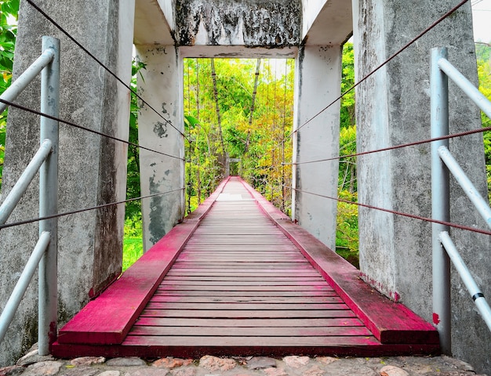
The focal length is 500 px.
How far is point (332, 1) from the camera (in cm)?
351.8
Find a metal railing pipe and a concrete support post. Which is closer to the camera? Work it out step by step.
Metal railing pipe: pixel (49, 201), depth ≈ 171.2 cm
Concrete support post: pixel (161, 141), depth ≈ 453.4 cm
Compare the depths: 171.2 < 453.4
Closer: metal railing pipe
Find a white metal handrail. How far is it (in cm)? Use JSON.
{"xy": [442, 198], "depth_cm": 175.2}
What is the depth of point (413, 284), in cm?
202.6
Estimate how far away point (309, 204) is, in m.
4.75
